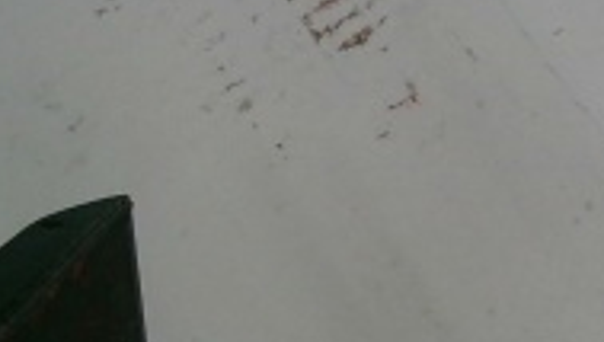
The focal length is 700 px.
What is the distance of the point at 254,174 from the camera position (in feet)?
0.911

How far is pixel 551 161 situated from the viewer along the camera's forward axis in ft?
0.882

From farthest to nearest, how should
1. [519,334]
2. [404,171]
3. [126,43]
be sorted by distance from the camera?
[126,43], [404,171], [519,334]

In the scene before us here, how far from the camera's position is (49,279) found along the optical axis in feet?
0.248

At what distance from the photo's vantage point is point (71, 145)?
0.944ft

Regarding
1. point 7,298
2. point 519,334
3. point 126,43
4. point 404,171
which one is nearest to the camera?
point 7,298

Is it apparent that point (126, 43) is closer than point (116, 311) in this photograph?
No

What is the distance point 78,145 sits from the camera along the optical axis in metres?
0.288

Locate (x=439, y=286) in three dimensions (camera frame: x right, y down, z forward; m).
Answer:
(0.052, 0.043, 0.258)

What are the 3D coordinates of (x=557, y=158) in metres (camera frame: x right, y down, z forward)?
(0.103, -0.005, 0.269)

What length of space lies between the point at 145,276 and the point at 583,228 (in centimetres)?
16.8

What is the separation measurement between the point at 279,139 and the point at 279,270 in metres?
0.053

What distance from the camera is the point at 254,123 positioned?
11.19 inches

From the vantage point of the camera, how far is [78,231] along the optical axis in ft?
0.282

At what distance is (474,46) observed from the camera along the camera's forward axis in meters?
0.287

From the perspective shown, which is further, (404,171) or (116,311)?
(404,171)

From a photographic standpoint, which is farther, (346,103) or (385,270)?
(346,103)

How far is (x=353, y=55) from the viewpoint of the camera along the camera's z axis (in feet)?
0.950

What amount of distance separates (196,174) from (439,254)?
10.0 centimetres

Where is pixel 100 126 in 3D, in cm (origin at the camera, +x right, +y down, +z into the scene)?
(-7.9, -1.8, 28.9)

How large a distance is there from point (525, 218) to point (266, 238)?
0.100 m

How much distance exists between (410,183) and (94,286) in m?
0.198

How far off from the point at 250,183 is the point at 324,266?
4.4cm
